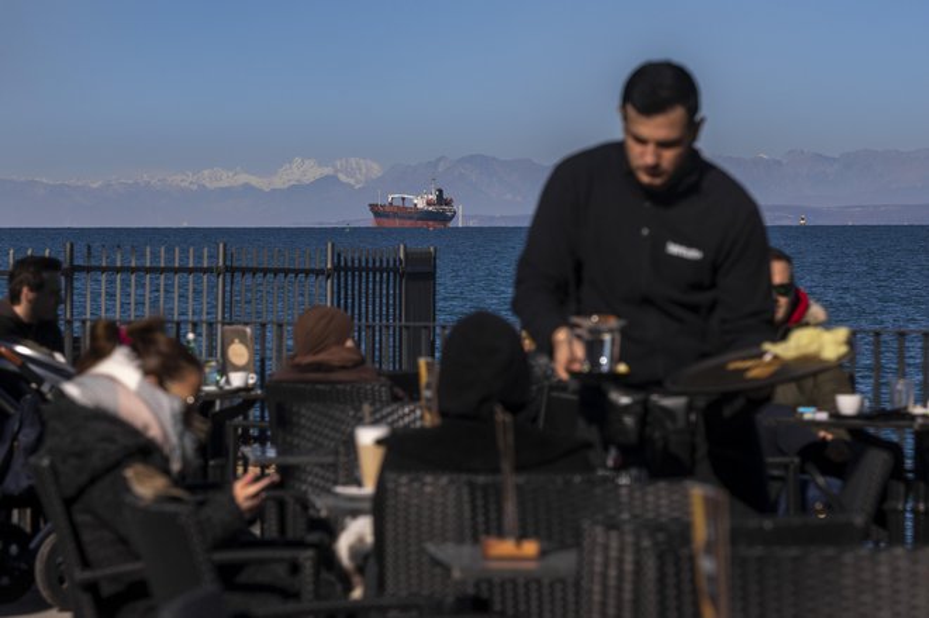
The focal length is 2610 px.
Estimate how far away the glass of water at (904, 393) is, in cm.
1338.8
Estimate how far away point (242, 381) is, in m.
15.69
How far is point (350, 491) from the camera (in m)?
7.79
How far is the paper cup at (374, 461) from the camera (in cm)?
766.7
